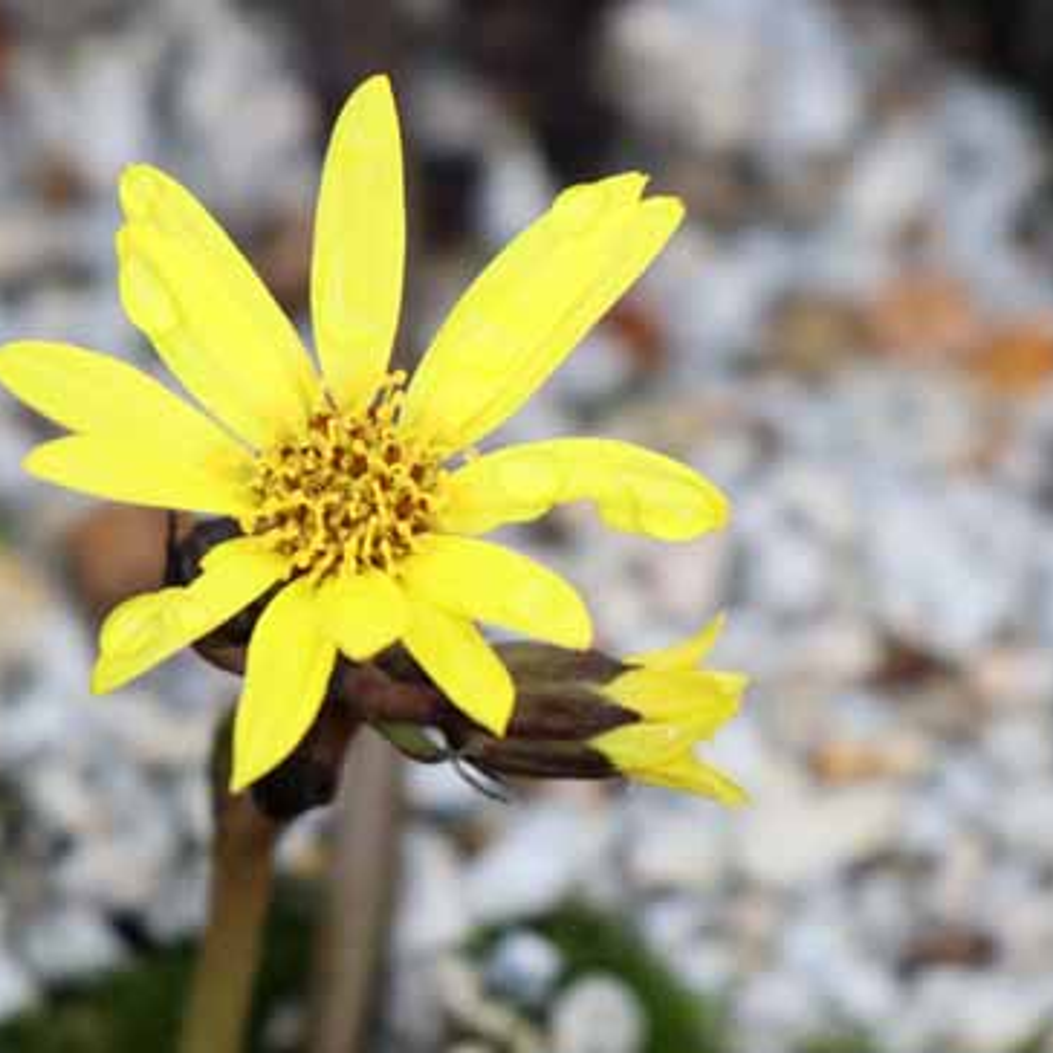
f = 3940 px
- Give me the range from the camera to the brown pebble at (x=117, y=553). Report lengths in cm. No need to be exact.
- Roughly 36 centimetres from the viewpoint.
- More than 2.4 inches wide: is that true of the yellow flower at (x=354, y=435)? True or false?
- false
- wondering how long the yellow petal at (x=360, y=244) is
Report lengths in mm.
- Somewhere around 20 millimetres.
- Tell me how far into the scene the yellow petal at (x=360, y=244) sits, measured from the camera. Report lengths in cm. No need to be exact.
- Maybe 23 centimetres.
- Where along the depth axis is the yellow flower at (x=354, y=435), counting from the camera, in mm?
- Approximately 240 millimetres.
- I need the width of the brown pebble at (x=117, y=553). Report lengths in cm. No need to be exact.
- Probably around 1 centimetre.
